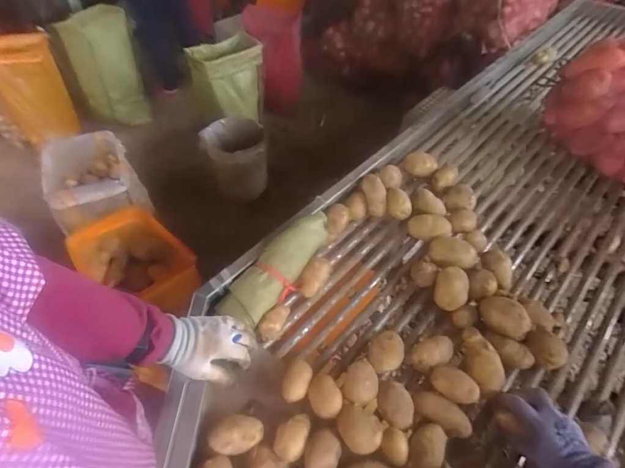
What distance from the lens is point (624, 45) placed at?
845 millimetres

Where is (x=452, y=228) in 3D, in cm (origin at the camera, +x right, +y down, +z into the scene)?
(30.1, -1.1, 77.6)

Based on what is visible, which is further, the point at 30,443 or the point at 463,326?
the point at 463,326

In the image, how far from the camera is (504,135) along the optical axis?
3.449 feet

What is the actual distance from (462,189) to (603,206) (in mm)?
362

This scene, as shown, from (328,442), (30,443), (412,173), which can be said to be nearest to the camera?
(30,443)

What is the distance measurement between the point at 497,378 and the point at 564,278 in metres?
0.320

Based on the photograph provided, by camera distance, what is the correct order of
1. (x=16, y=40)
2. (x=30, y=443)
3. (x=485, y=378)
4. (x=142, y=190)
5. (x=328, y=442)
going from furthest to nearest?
(x=16, y=40) → (x=142, y=190) → (x=485, y=378) → (x=328, y=442) → (x=30, y=443)

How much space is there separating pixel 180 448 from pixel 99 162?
101.9 centimetres

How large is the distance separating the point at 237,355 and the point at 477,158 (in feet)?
2.657

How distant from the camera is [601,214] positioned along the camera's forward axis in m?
0.854

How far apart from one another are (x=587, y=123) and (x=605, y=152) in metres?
0.085

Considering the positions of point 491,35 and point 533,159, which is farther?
point 491,35

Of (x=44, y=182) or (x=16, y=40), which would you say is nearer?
(x=44, y=182)

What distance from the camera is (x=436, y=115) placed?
1.026 metres

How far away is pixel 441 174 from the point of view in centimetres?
87.2

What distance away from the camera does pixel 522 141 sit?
1.047 metres

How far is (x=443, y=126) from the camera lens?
102.5cm

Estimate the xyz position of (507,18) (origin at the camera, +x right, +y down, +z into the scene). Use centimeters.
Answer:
(108.1, -119.3, 200.3)

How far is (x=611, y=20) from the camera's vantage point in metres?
1.505

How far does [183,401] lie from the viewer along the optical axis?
0.545 metres

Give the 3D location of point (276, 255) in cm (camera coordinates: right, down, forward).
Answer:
(-6.8, 4.1, 68.3)

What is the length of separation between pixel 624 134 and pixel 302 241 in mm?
792
